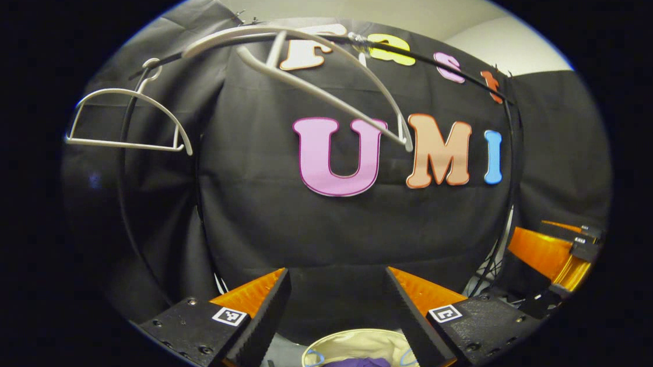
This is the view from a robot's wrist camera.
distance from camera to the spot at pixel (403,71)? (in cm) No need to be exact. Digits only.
55
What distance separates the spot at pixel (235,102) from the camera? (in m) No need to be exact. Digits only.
0.53
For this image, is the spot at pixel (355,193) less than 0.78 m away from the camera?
yes
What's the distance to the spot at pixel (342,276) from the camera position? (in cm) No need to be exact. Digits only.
59
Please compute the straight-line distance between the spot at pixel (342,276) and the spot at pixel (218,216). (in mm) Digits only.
485
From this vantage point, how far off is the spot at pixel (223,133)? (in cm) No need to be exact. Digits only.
52
